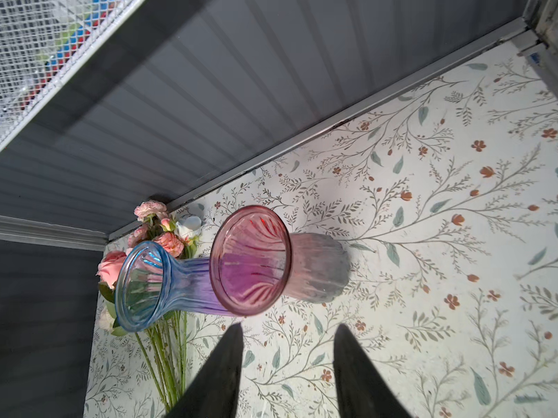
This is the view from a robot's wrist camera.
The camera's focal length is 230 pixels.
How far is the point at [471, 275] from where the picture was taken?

30.2 centimeters

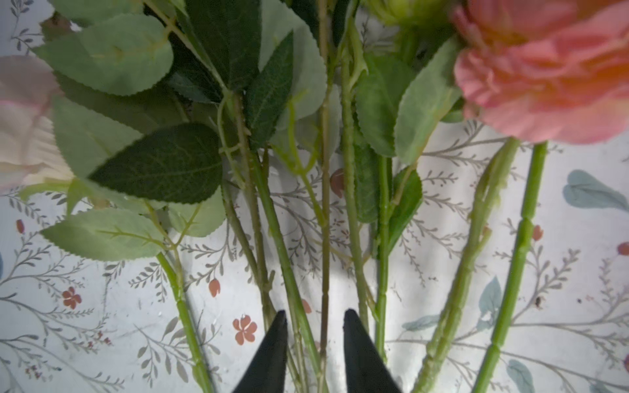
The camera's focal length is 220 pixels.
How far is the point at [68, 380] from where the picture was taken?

15.4 centimeters

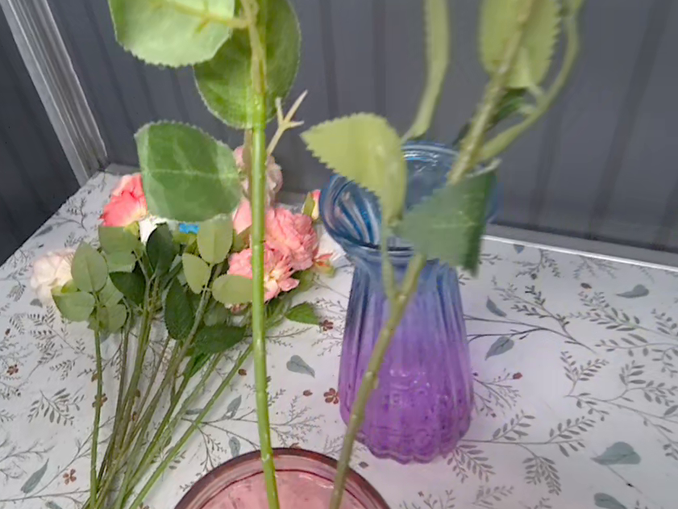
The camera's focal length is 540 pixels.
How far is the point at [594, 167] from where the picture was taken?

60.1 centimeters

